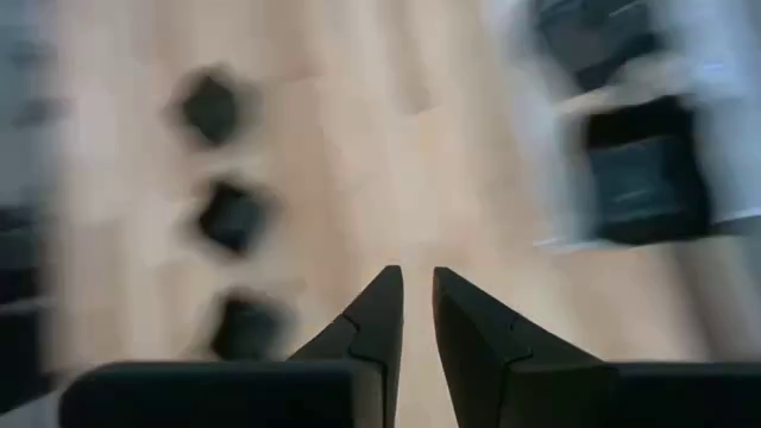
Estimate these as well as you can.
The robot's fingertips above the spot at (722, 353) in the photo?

Yes.

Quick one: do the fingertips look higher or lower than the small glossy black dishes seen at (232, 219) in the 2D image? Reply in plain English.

In the 2D image, the fingertips appear lower than the small glossy black dishes seen at (232, 219).

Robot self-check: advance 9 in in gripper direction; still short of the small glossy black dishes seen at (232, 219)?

Yes

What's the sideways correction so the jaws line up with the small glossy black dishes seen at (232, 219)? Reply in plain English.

The arm's lateral step to align the jaws with the small glossy black dishes seen at (232, 219) is 0.186 m to the left.

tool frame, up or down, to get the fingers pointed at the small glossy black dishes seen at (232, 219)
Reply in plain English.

For pointing at the small glossy black dishes seen at (232, 219), the required vertical shift in the gripper's frame is down.

